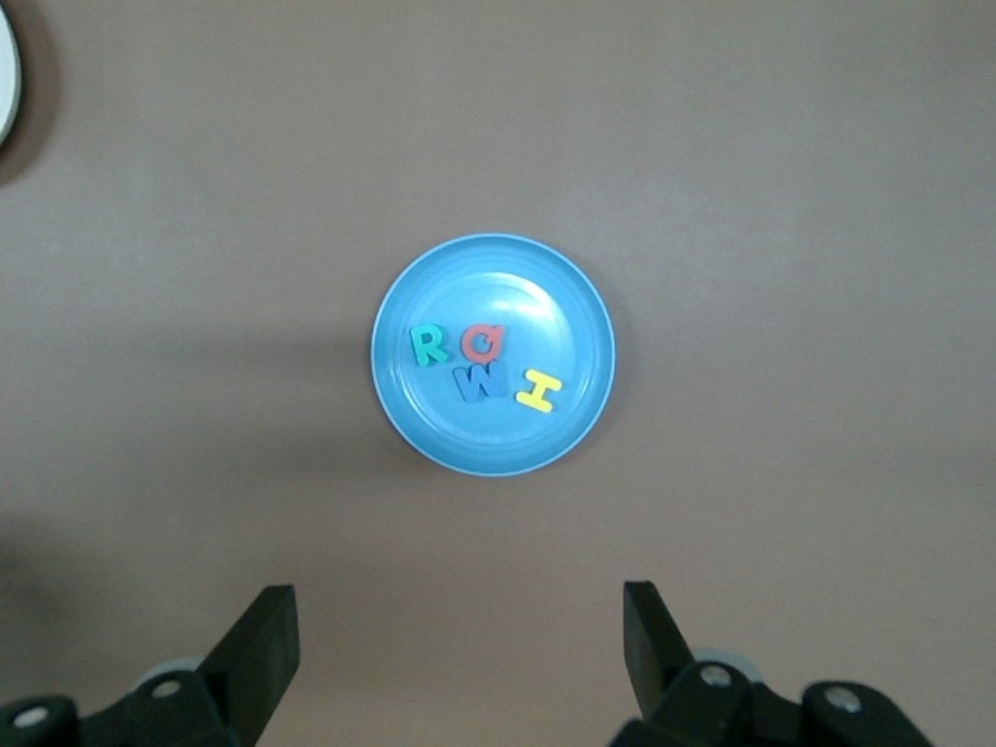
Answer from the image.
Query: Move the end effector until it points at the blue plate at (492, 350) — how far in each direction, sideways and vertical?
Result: In the wrist camera view, aligning the jaws with the blue plate at (492, 350) takes a move of 0.7 centimeters right and 4.1 centimeters up.
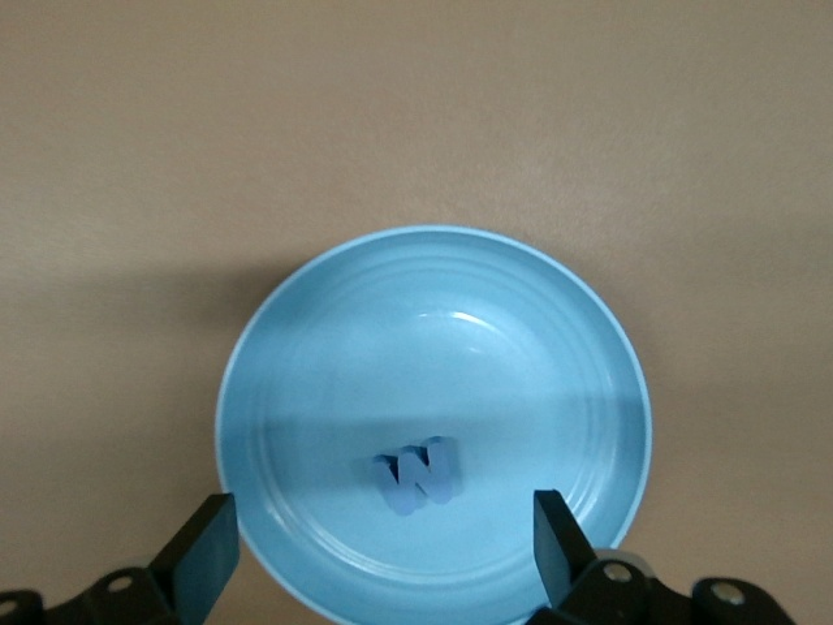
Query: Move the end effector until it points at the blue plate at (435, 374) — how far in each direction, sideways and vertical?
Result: In the wrist camera view, aligning the jaws with the blue plate at (435, 374) takes a move of 1.9 centimeters right and 2.2 centimeters up.
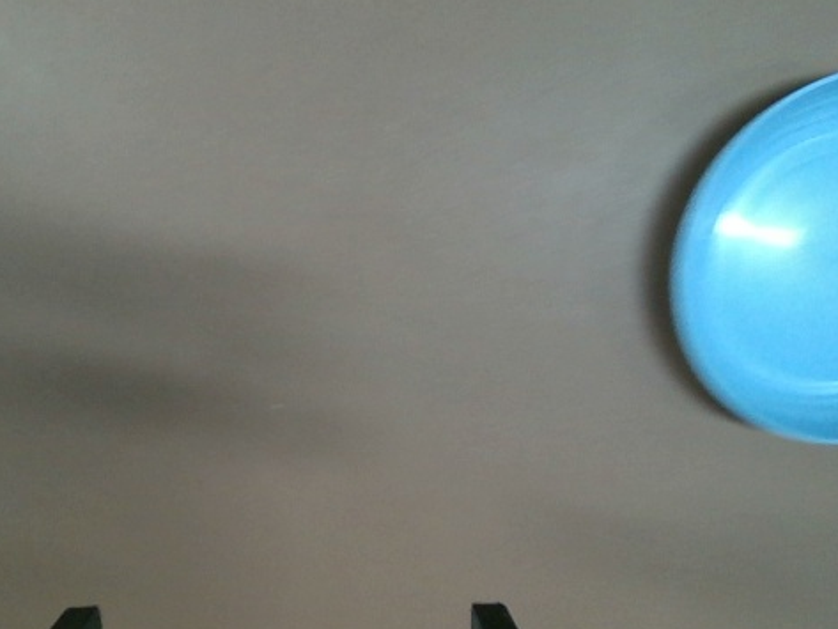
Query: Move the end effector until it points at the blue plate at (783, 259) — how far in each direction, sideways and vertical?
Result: In the wrist camera view, aligning the jaws with the blue plate at (783, 259) takes a move of 26.1 centimeters right and 9.5 centimeters up.
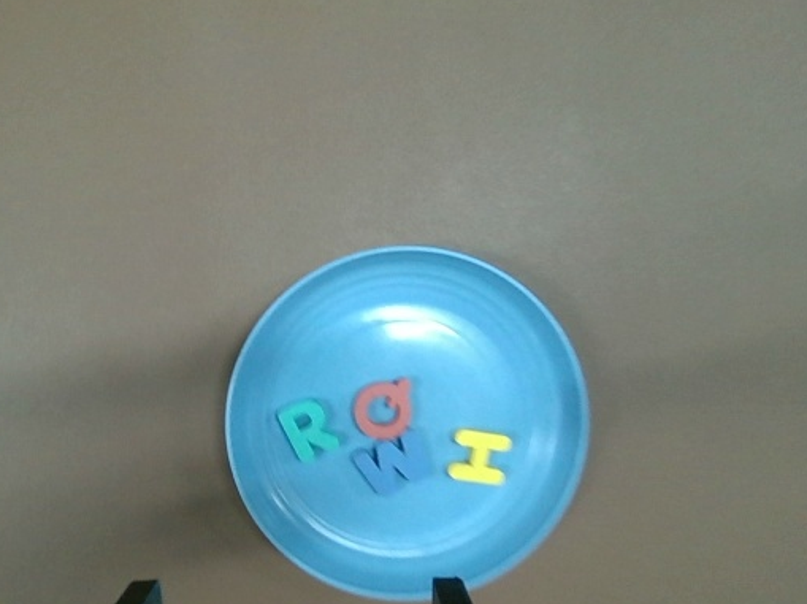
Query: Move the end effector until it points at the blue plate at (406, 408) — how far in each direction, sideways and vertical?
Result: In the wrist camera view, aligning the jaws with the blue plate at (406, 408) takes a move of 5.1 centimeters right and 2.0 centimeters up.
